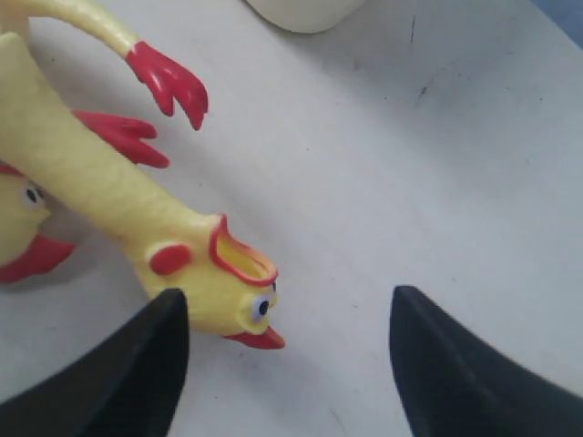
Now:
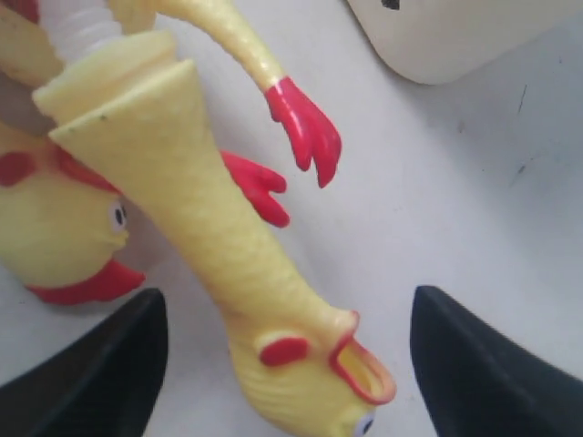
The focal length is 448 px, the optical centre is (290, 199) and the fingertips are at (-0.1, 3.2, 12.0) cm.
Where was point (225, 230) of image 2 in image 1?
[83, 167]
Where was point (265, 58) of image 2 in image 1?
[119, 30]
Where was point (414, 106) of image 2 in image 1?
[306, 55]
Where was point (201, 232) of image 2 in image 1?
[60, 170]
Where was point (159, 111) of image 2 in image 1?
out of view
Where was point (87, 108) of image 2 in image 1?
out of view
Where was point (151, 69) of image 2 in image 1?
out of view
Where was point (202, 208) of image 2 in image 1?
[55, 150]
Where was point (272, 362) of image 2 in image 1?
[165, 271]
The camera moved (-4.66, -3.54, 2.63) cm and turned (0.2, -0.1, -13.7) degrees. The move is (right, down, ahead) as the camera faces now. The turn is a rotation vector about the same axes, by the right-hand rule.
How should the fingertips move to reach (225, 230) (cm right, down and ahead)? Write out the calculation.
Same point in image 1: (83, 167)
Lens distortion: small
Corrected for the turn = (83, 167) rotated by (-0.2, 0.1, 13.7) degrees = (97, 121)
Parallax in x = 97 - 225 = -128 px
Pixels from centre = 97 - 290 = -193 px
Depth = (focal length × move right - pixels from centre × move ahead) / parallax = (448 × (-4.66) - (-193) × 2.63) / (-128) = (-2087.68 - (-507.59)) / (-128) = -1580.09 / (-128) = 12.3 cm
Right of the camera = (x - centre x) × depth / focal length = (225 - 290) × 12.3 / 448 = -1.8 cm
Down from the camera = (y - centre y) × depth / focal length = (230 - 199) × 12.3 / 448 = 0.9 cm
Offset = (right, down, depth) - fingertips = (-1.8, 0.9, 12.3) - (-0.1, 3.2, 12.0) = (-1.7, -2.3, 0.3) cm
Is that point where the fingertips would close? no
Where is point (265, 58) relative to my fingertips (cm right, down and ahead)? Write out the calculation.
Same point in image 1: (119, 30)
Lens distortion: small
Corrected for the turn = (119, 30) rotated by (-0.2, 0.1, 13.7) degrees = (165, -4)
Parallax in x = 165 - 265 = -100 px
Pixels from centre = 165 - 290 = -125 px
Depth = (focal length × move right - pixels from centre × move ahead) / parallax = (448 × (-4.66) - (-125) × 2.63) / (-100) = (-2087.68 - (-328.75)) / (-100) = -1758.93 / (-100) = 17.6 cm
Right of the camera = (x - centre x) × depth / focal length = (265 - 290) × 17.6 / 448 = -1.0 cm
Down from the camera = (y - centre y) × depth / focal length = (58 - 199) × 17.6 / 448 = -5.5 cm
Offset = (right, down, depth) - fingertips = (-1.0, -5.5, 17.6) - (-0.1, 3.2, 12.0) = (-0.9, -8.7, 5.6) cm
Is that point where the fingertips would close? no
